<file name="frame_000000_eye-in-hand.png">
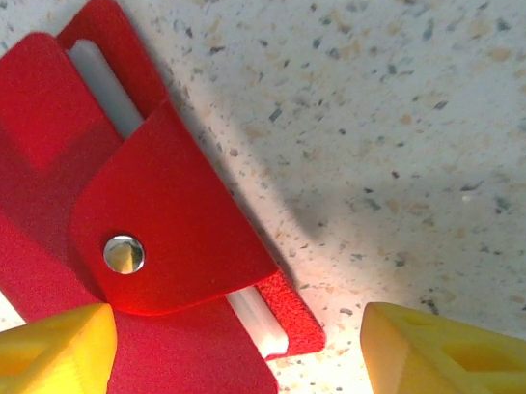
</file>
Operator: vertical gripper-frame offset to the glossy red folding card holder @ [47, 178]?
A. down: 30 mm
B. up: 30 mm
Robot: B.
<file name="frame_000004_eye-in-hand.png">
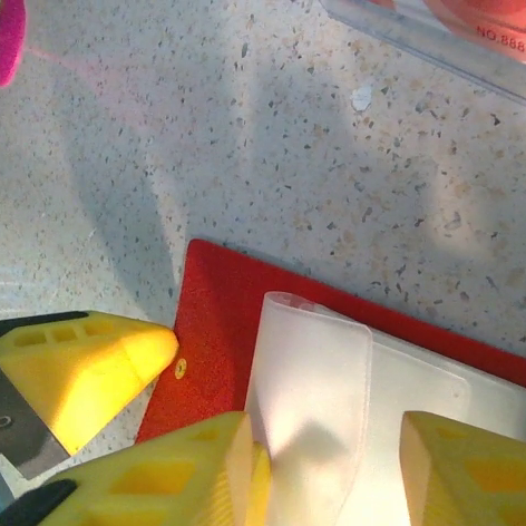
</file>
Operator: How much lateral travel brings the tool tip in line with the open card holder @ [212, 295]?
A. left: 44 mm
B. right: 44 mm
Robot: A.
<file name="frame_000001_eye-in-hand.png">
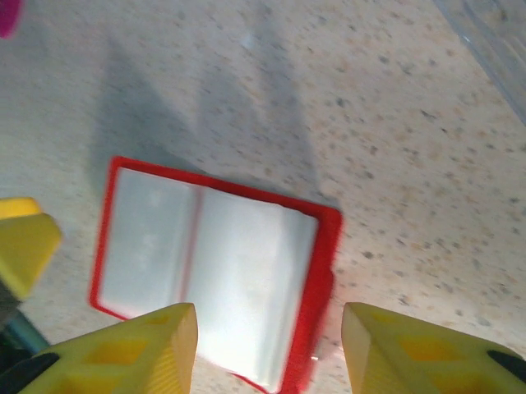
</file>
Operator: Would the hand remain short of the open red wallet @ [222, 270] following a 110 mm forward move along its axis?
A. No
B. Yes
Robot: A.
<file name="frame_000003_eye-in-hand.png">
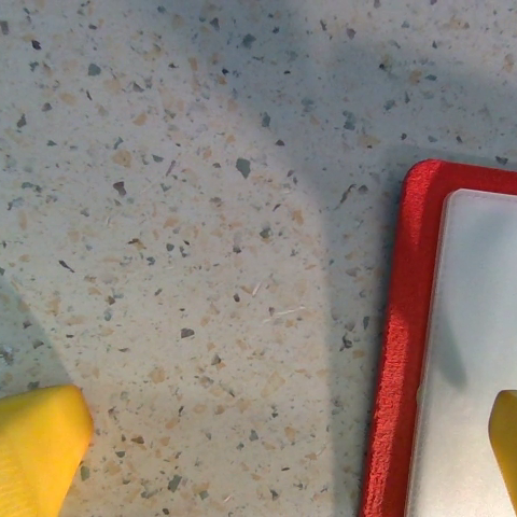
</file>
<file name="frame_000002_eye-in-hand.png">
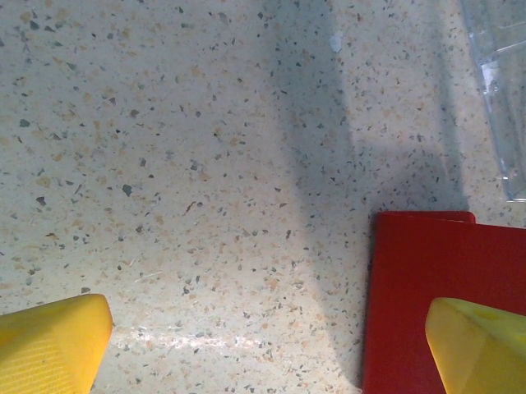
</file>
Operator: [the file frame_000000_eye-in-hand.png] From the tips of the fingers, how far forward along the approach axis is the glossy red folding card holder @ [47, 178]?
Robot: 19 mm.
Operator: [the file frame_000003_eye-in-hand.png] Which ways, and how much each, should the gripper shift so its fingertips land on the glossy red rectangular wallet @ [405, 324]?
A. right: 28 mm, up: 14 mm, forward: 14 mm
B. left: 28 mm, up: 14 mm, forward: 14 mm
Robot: A.
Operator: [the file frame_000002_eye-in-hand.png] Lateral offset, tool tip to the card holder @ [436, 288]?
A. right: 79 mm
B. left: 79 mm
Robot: A.
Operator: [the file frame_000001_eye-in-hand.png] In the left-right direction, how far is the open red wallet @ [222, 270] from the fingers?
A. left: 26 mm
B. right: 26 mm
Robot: A.
